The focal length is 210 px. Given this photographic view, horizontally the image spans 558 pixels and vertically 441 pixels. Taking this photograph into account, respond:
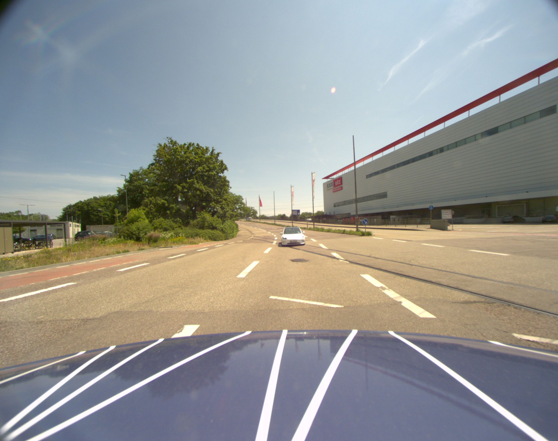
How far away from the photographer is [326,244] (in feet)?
50.9

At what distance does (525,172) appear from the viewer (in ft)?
139

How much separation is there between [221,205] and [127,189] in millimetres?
33618

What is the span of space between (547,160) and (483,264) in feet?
190

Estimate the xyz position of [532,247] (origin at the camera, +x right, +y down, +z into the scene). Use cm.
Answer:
(1231, 129, 958)

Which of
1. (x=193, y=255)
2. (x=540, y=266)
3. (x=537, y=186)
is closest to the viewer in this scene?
(x=540, y=266)

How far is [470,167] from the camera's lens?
52.3 m

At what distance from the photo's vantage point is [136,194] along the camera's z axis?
1728 inches

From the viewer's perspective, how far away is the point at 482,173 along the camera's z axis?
164ft

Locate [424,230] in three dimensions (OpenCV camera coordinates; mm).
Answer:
(18191, 1275, 25203)

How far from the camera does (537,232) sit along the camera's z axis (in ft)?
59.4

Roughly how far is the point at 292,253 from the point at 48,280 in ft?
31.9

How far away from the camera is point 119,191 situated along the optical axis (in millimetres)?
48450

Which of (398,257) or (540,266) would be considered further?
(398,257)

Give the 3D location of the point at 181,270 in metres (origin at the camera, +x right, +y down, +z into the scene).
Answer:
(-3.86, 1.98, 8.24)

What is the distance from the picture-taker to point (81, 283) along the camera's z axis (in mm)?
6621

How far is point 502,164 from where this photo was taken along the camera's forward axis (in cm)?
4603

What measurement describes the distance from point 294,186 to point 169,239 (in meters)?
39.1

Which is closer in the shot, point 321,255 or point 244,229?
point 321,255

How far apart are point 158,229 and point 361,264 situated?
22.1 m

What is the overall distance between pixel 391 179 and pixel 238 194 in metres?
60.8

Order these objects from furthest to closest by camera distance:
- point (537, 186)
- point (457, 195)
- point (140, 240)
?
point (457, 195) → point (537, 186) → point (140, 240)

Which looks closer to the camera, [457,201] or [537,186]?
[537,186]
